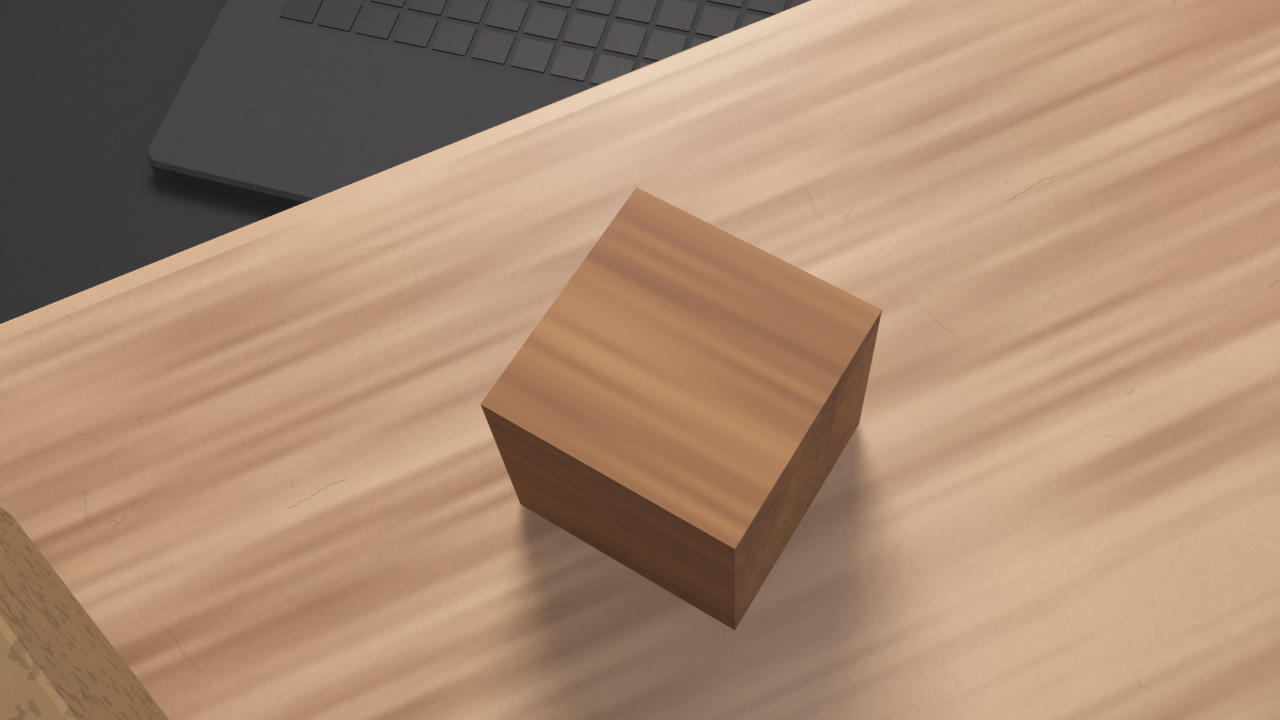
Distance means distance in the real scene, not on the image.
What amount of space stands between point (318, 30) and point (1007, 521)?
0.509 m

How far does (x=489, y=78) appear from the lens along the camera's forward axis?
0.636 meters

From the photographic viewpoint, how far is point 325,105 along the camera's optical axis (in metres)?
0.635

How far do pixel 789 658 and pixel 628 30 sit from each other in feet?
1.538

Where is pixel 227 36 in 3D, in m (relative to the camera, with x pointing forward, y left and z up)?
(0.655, 0.191, 0.150)

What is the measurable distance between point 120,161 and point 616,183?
459 mm

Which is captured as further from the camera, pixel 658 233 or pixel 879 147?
pixel 879 147

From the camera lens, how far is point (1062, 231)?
0.245 metres

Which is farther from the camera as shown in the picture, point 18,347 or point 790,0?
point 790,0

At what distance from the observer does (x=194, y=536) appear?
0.757 feet

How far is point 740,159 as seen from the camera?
25.6 centimetres

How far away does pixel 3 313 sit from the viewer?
2.017 feet

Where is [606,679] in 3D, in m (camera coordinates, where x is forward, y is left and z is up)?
(0.216, 0.005, -0.049)

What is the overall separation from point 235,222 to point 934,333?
0.455 m

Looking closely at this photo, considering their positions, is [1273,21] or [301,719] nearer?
[301,719]

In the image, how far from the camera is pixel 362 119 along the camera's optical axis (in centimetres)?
63.0

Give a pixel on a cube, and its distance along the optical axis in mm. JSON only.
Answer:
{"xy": [684, 403], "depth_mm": 192}

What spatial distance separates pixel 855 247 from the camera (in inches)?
9.71
